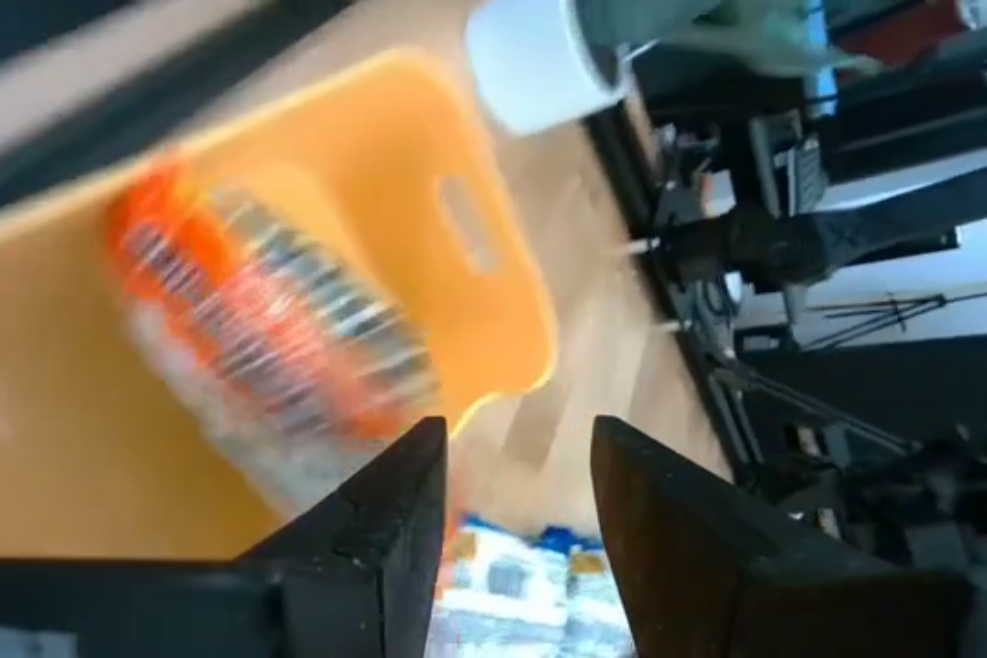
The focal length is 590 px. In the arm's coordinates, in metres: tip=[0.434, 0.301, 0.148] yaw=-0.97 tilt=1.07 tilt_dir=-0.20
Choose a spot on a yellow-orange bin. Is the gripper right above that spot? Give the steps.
Yellow-orange bin: pixel (441, 203)
Where the gripper would land: (143, 475)
Error right in the picture ≈ 0.082 m
Error up in the picture ≈ 0.117 m
Picture right, in the arm's axes = (cos(yaw), sin(yaw)) = (cos(-0.97), sin(-0.97)) = (0.565, -0.825)
Picture up, in the arm's axes = (-sin(yaw), cos(yaw)) = (0.825, 0.565)
Move = error right × picture right + error up × picture up = 0.082 × (0.565, -0.825) + 0.117 × (0.825, 0.565) = (0.143, -0.002) m
Target = tip + move = (0.434, 0.301) + (0.143, -0.002) = (0.577, 0.299) m
Length of the move = √(0.143² + (-0.002)²) = 0.143 m
Lined up (within 0.02 m)? 0.143 ≥ 0.02, so no
